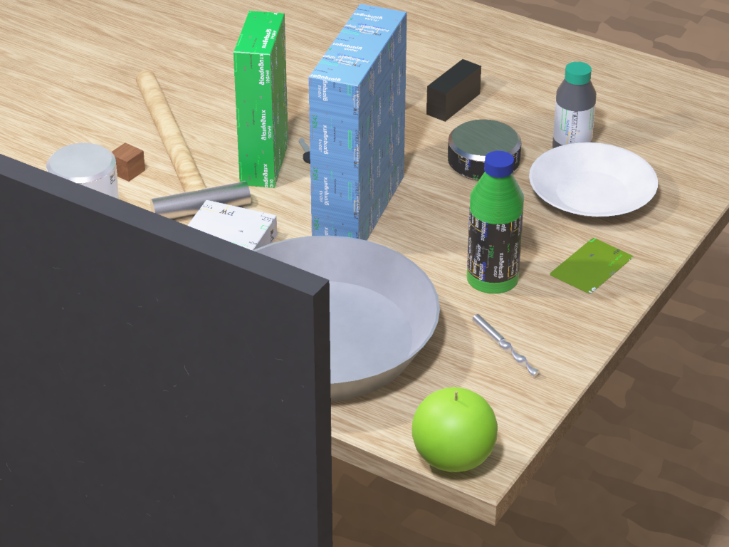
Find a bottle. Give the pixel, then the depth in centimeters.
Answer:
(495, 227), 192.6 centimeters

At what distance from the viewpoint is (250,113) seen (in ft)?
6.80

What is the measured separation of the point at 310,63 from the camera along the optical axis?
234.8 centimetres

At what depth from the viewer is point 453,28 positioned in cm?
241.6

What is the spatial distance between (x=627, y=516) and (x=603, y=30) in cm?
134.9

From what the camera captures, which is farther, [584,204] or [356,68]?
[584,204]

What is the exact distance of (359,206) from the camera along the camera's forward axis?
2.00m

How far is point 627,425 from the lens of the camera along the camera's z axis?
2782 millimetres

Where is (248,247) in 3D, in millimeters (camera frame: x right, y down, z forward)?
(-125, -28, 1997)

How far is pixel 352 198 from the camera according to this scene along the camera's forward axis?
198.7 cm

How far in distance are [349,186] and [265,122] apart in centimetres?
15.7

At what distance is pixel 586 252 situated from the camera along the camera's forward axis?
203.7cm

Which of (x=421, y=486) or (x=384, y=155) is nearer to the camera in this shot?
(x=421, y=486)

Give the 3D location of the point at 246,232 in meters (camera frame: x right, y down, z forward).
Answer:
(-0.128, -0.045, 2.018)

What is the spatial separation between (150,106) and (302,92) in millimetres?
192

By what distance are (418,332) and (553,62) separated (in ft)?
1.91

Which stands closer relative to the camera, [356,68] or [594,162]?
[356,68]

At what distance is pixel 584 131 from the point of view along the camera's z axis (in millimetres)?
2163
